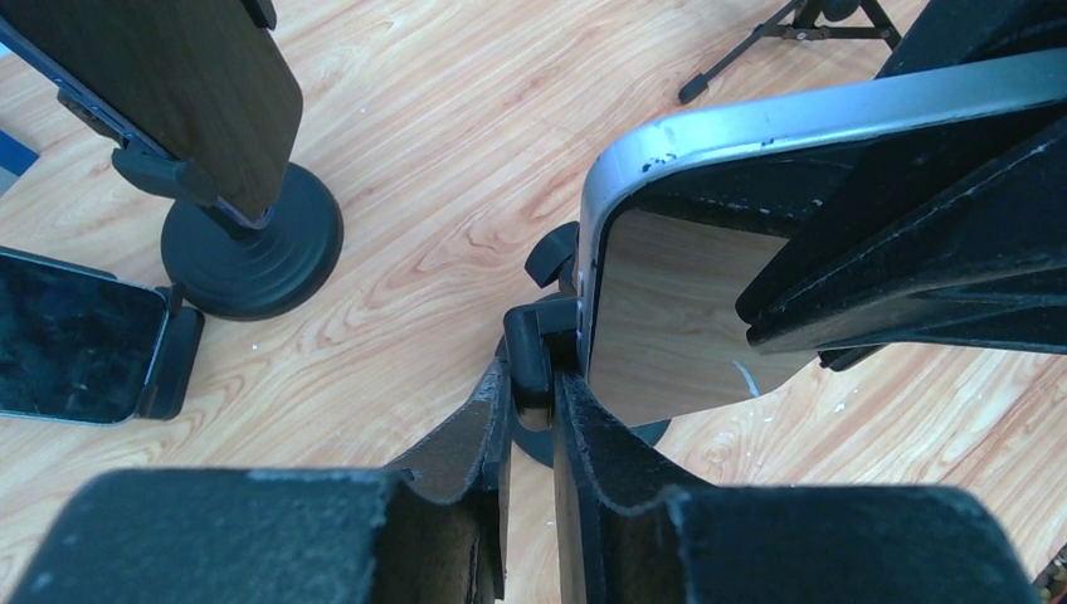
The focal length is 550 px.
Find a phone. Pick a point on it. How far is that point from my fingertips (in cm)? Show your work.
Where the fingertips would meet: at (538, 371), depth ≈ 14.9 cm
Phone: at (83, 321), depth ≈ 26.0 cm
Forward = object depth − fingertip depth = 26.0 − 14.9 = 11.1 cm
Right of the fingertips ≈ -22.1 cm
Down from the fingertips ≈ -1.1 cm
Straight-line distance = √(forward² + right² + down²) = √(11.1² + (-22.1)² + (-1.1)²) = 24.8 cm
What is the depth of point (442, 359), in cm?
34.0
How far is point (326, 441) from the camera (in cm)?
32.4
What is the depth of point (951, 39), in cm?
7.2
